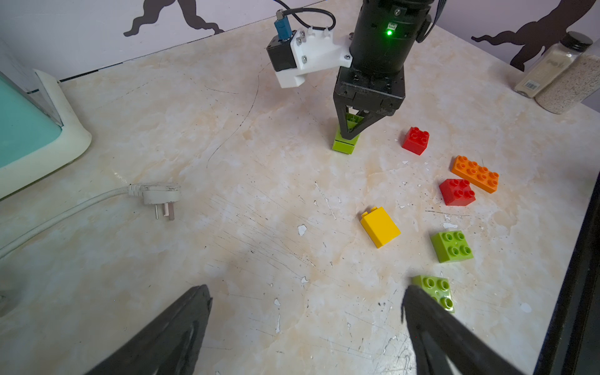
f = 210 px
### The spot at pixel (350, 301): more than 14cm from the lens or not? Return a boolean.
true

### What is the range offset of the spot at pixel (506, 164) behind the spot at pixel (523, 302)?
approximately 10.7cm

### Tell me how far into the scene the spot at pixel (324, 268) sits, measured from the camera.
approximately 24.6cm

